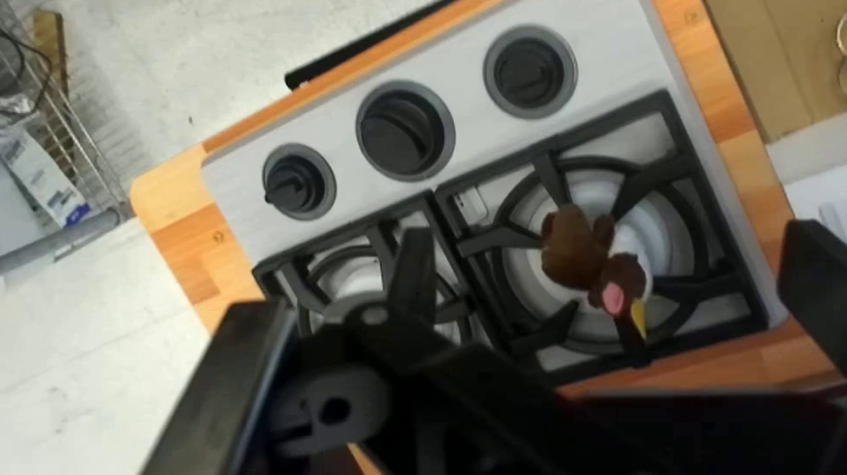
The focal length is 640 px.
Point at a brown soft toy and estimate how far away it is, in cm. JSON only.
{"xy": [581, 267], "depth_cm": 31.0}
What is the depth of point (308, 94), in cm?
39.3
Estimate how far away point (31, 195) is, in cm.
108.7
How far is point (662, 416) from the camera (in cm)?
9.0
